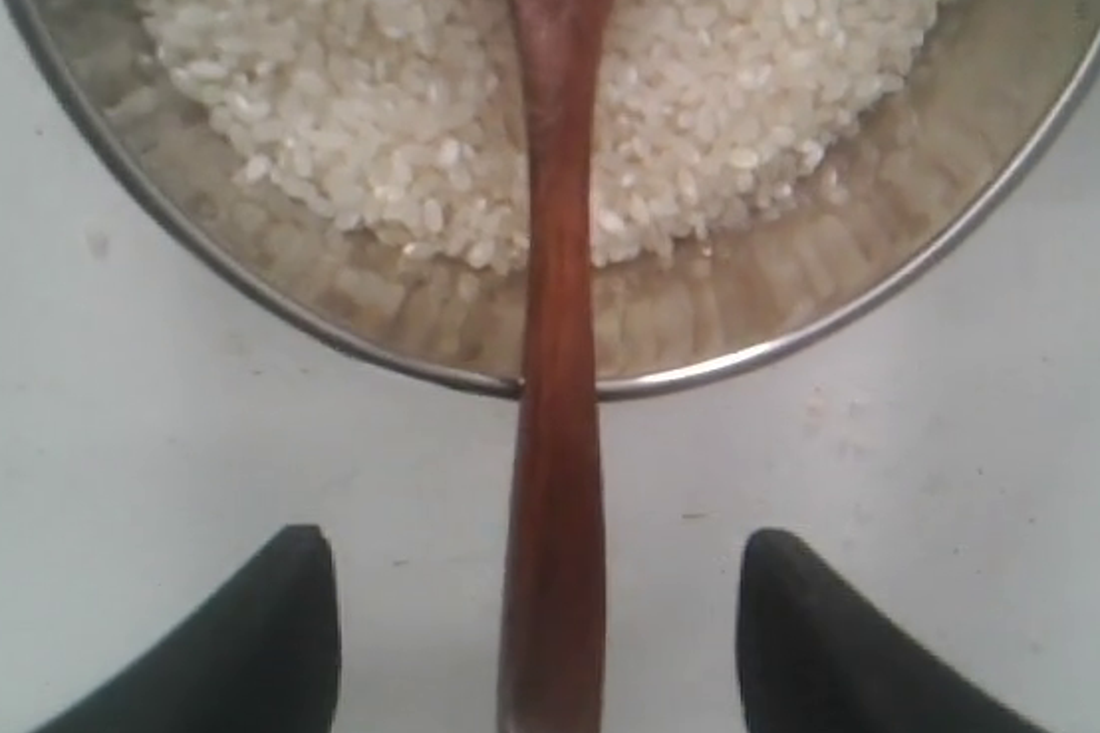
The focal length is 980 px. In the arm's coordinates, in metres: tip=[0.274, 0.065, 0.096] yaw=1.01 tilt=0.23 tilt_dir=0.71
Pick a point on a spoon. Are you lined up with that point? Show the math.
Spoon: at (560, 449)
Where the gripper would land: (431, 344)
Error right in the image ~ 0.007 m
Error up in the image ~ 0.016 m (measured in the arm's xy plane; from this camera angle, the point appears below the landing spot)
Image right, in the arm's axes = (cos(yaw), sin(yaw)) = (cos(1.01), sin(1.01)) = (0.532, 0.847)
Image up, in the arm's axes = (-sin(yaw), cos(yaw)) = (-0.847, 0.532)
Move = error right * image right + error up * image up = 0.007 * (0.532, 0.847) + 0.016 * (-0.847, 0.532) = (-0.010, 0.014) m
Goal = tip + move = (0.274, 0.065) + (-0.010, 0.014) = (0.264, 0.079) m
Length of the move = sqrt((-0.010)**2 + 0.014**2) = 0.017 m
Lined up (within 0.02 m)? 0.017 < 0.02, so yes
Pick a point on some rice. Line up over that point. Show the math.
Rice: at (346, 112)
Where the gripper would land: (431, 344)
Error right in the image ~ -0.018 m
Error up in the image ~ 0.056 m
Image right, in the arm's axes = (cos(yaw), sin(yaw)) = (cos(1.01), sin(1.01)) = (0.532, 0.847)
Image up, in the arm's axes = (-sin(yaw), cos(yaw)) = (-0.847, 0.532)
Move = error right * image right + error up * image up = -0.018 * (0.532, 0.847) + 0.056 * (-0.847, 0.532) = (-0.057, 0.015) m
Goal = tip + move = (0.274, 0.065) + (-0.057, 0.015) = (0.217, 0.080) m
Length of the move = sqrt((-0.057)**2 + 0.015**2) = 0.059 m
Lined up before the move (within 0.02 m)? 0.059 >= 0.02, so no
